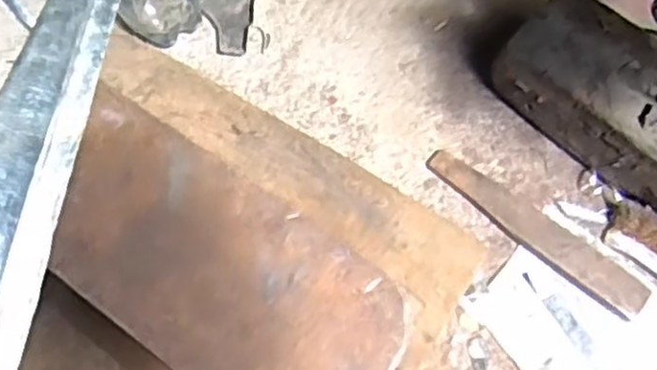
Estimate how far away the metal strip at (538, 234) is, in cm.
74.3
